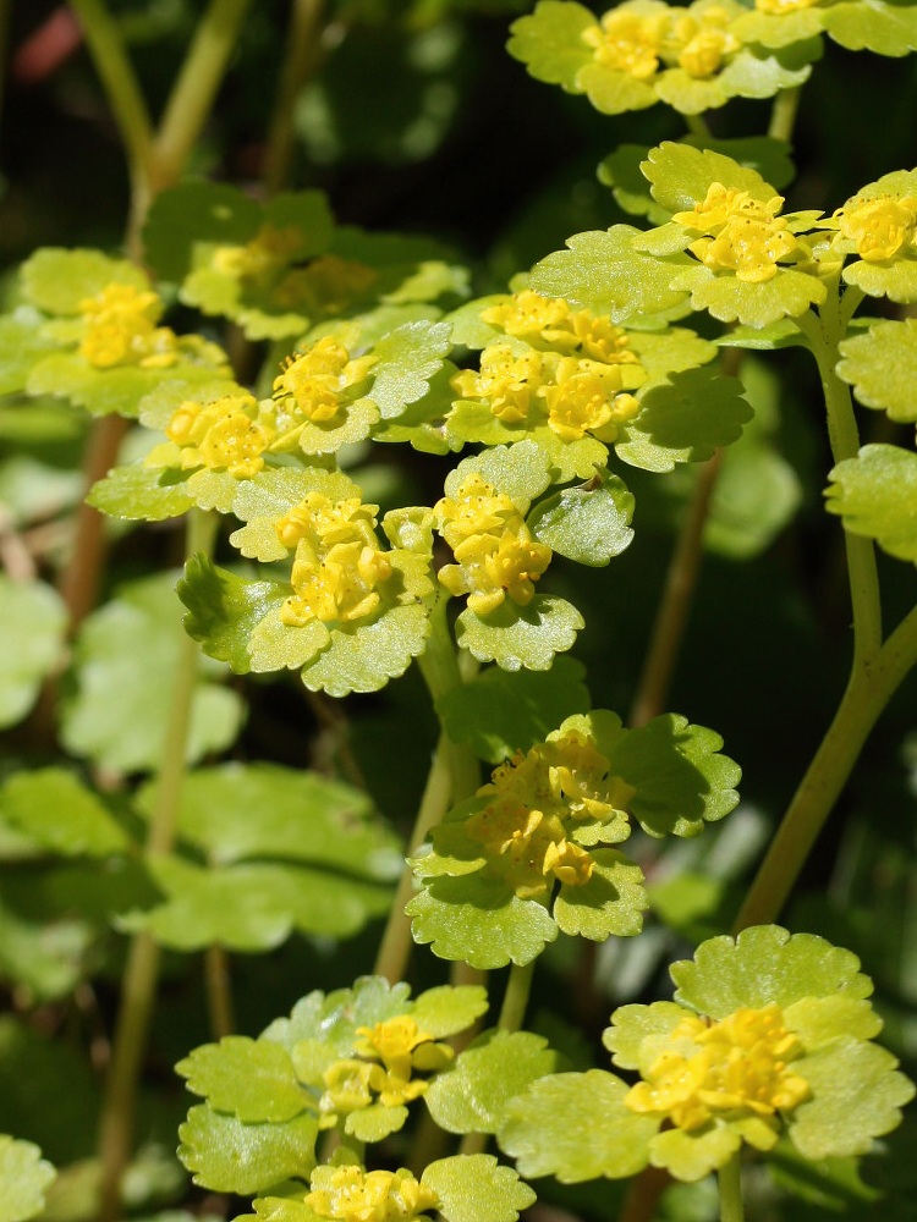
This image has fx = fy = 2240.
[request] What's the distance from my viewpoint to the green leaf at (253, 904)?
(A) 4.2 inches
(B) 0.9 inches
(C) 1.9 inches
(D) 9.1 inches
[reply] D
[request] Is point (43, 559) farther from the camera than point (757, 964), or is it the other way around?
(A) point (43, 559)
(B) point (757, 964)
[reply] A
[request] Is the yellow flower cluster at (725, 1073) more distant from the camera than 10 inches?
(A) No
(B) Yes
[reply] A
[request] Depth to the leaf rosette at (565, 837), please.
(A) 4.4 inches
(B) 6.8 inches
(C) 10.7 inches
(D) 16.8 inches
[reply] B
